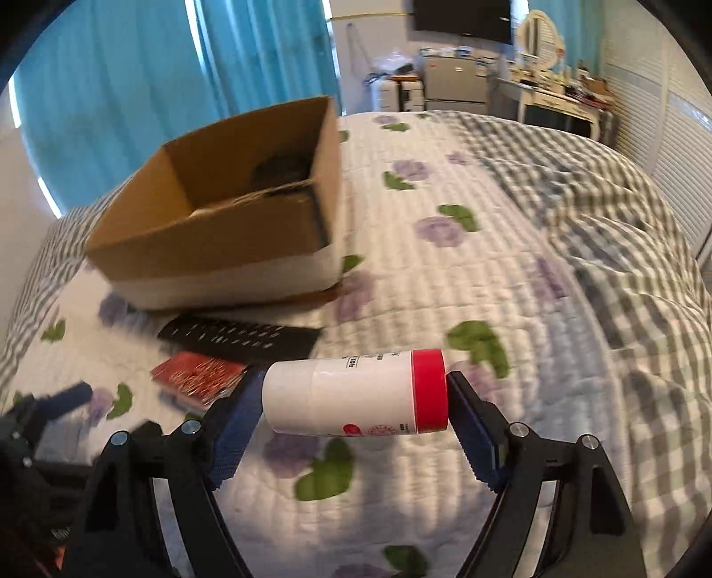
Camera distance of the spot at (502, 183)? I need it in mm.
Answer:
260 mm
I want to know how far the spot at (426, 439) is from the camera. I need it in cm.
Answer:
14.5 cm
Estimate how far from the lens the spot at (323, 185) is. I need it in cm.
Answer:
14.8 cm
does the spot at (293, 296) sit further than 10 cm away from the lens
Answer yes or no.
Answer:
yes
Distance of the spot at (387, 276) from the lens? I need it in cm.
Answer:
20.7 cm
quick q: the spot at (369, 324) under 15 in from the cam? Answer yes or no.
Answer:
yes
